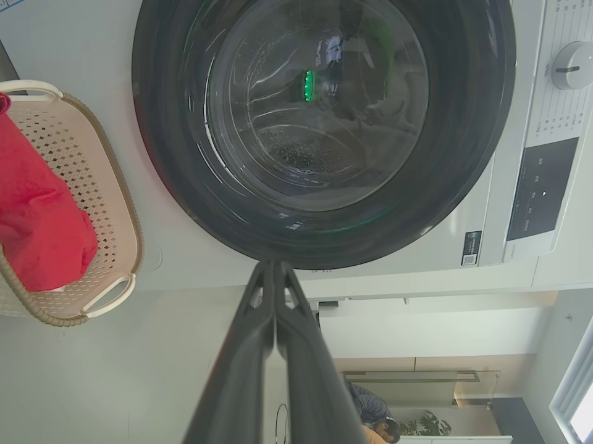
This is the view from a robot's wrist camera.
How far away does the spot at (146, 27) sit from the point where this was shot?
0.38 metres
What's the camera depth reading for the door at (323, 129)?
0.50 metres
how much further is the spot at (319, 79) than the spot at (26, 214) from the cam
0.14 metres
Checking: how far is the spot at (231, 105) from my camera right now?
0.47 metres
